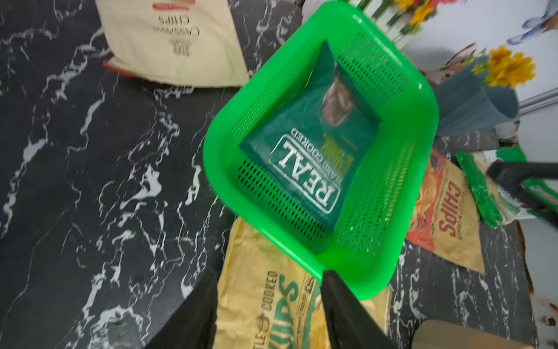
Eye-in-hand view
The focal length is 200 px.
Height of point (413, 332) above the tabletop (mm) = 0
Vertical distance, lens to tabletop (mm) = 289
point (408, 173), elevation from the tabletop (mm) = 84
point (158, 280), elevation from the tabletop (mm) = 0
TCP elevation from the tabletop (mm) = 190
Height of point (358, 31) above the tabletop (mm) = 86
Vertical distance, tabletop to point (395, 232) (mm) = 94
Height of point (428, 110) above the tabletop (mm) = 86
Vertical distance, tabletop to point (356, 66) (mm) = 43
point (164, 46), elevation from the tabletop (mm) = 18
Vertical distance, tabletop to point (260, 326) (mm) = 39
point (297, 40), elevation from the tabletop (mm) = 90
